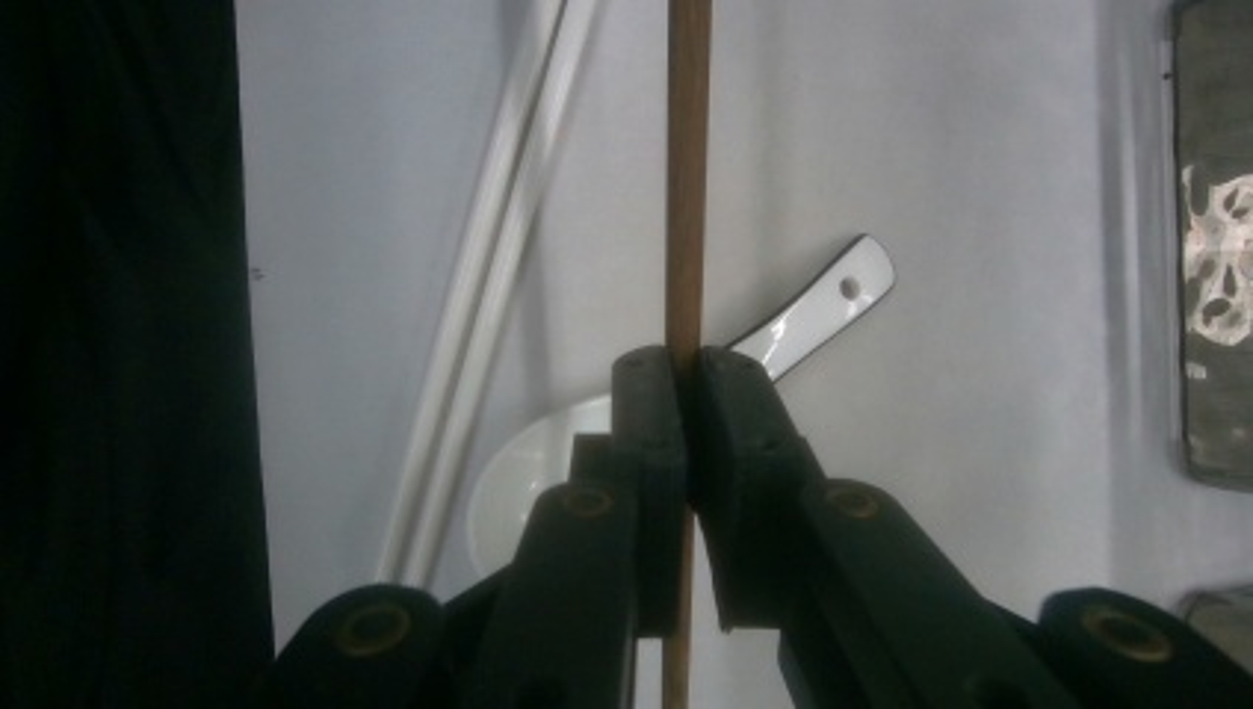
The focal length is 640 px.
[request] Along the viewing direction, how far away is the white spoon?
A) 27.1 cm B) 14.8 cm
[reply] B) 14.8 cm
